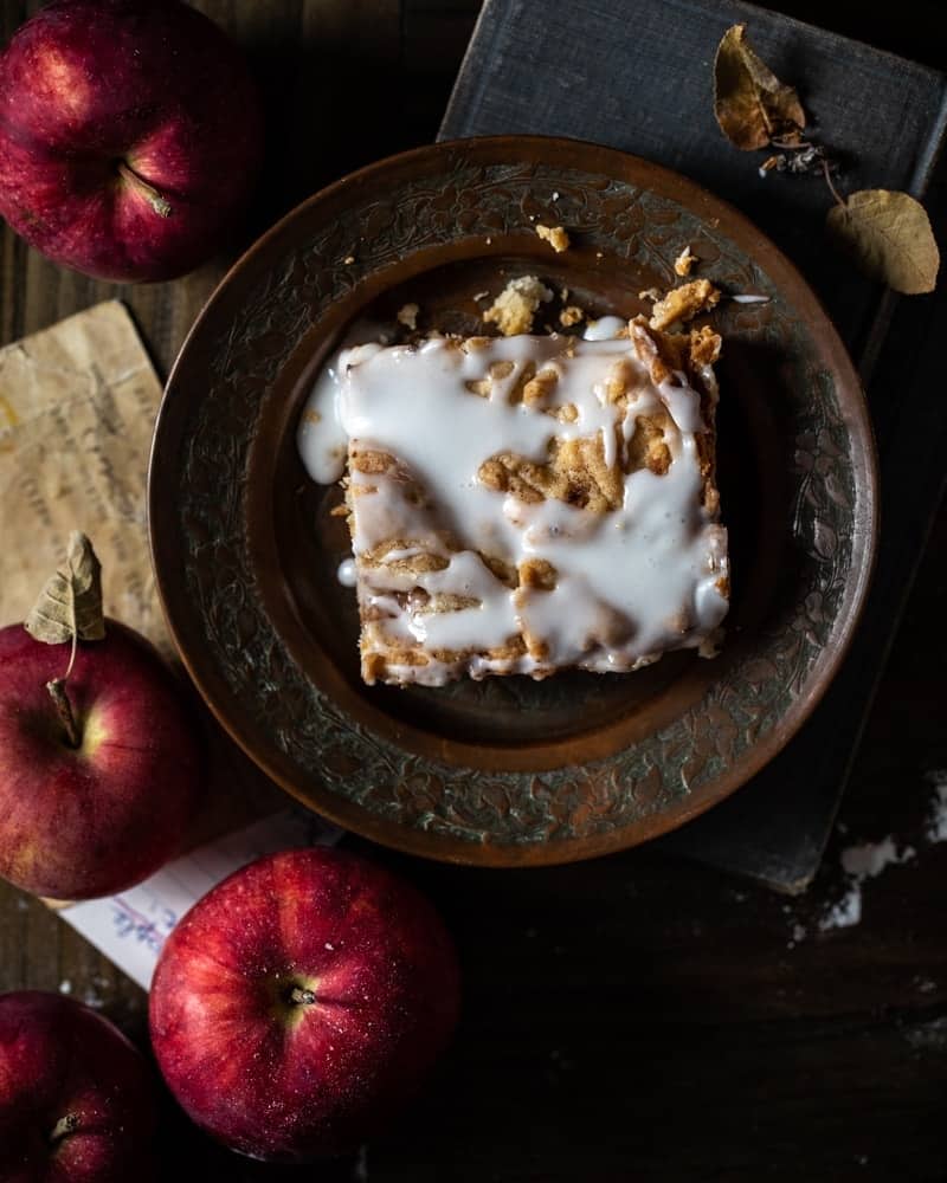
Looking through the camera, the red apple at x=302, y=1004 is about 49.7 centimeters away.
The true width of the cake slice is 9.6 centimeters.
The copper plate has a width of 19.6 centimeters.
The red apple at x=302, y=1004 measures 7.7 centimeters across.
